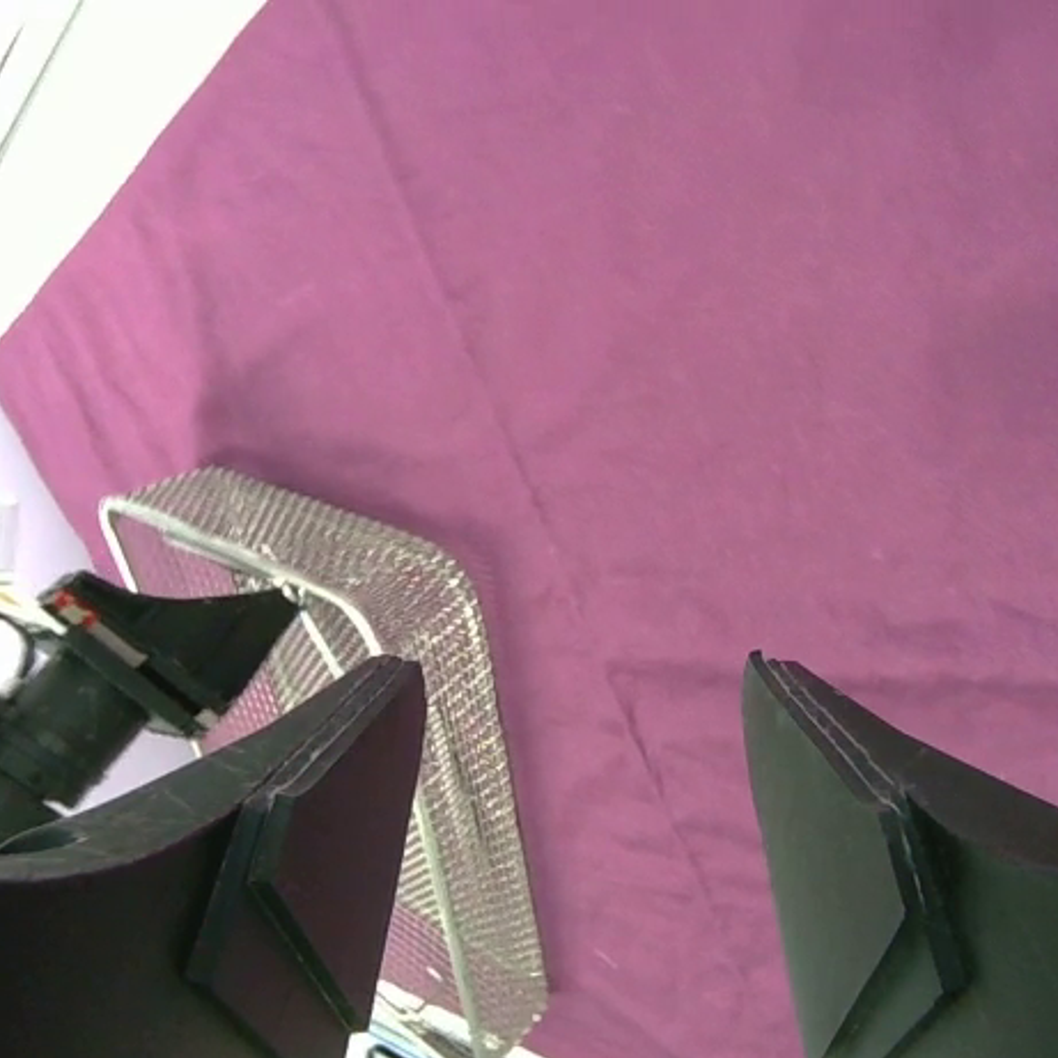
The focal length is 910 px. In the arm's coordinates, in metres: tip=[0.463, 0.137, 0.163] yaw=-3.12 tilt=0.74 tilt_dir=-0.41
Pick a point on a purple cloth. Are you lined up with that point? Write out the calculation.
Purple cloth: pixel (808, 331)
Where the gripper would land if lowered straight down: (923, 384)
Gap right in the picture ≈ -0.036 m
Gap up in the picture ≈ 0.007 m
Picture right, in the arm's axes = (cos(yaw), sin(yaw)) = (cos(-3.12), sin(-3.12)) = (-1.000, -0.022)
Picture up, in the arm's axes = (-sin(yaw), cos(yaw)) = (0.022, -1.000)
Move = gap right · picture right + gap up · picture up = -0.036 · (-1.000, -0.022) + 0.007 · (0.022, -1.000) = (0.036, -0.006) m
Target = tip + move = (0.463, 0.137) + (0.036, -0.006) = (0.499, 0.131) m
Length of the move = √(0.036² + (-0.006)²) = 0.036 m
Lined up (within 0.02 m)? 0.036 ≥ 0.02, so no
